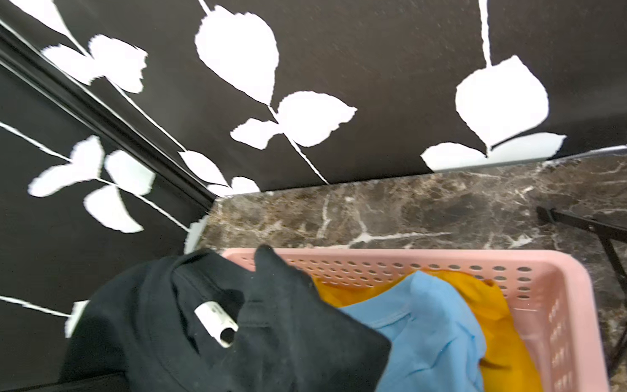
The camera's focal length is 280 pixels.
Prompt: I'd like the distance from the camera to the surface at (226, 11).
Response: ~298 mm.

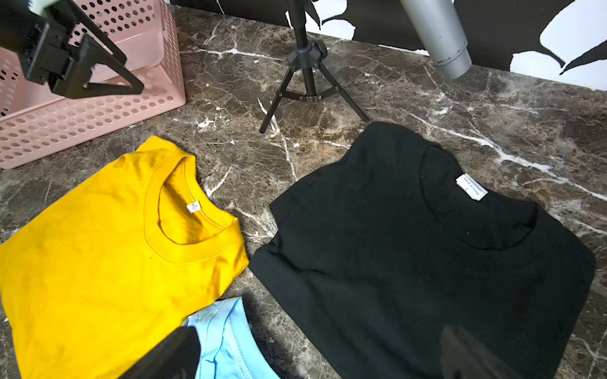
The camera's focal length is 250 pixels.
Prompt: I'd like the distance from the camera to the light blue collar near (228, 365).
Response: ~244 mm.

